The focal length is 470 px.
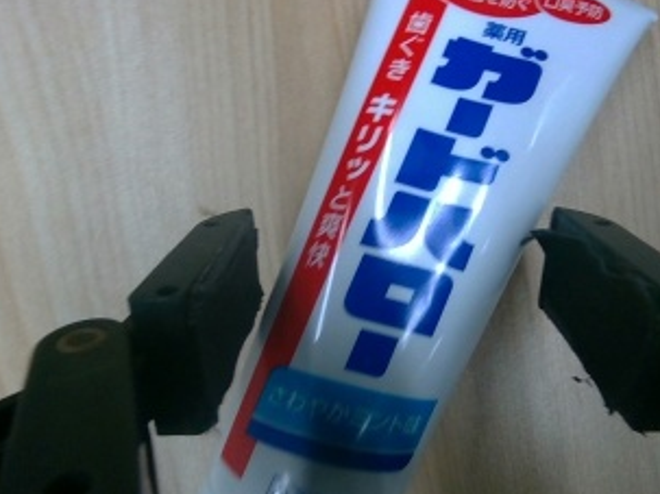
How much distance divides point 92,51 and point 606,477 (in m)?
0.170

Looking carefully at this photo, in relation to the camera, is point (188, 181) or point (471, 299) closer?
point (471, 299)

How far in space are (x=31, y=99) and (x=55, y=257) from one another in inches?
1.58

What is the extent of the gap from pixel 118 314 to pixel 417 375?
3.11 inches

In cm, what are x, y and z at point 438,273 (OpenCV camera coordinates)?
(2.1, 0.5, 9.1)

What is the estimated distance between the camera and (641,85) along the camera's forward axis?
11.0 centimetres

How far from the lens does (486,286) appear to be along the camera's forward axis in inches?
3.62

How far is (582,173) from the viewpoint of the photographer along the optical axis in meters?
0.113

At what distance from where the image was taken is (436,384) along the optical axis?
0.091 metres

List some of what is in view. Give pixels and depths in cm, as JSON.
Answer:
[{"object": "tube", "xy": [430, 238], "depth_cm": 9.1}]

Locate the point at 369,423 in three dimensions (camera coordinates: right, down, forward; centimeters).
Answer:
(0.8, 3.4, 9.0)

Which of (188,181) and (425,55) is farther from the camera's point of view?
(188,181)

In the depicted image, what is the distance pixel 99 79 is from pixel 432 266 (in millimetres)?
95

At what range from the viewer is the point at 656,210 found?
11.2cm

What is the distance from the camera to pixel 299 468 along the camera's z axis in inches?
3.62

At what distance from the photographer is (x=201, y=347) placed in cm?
7.1

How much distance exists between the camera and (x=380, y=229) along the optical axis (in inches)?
3.63
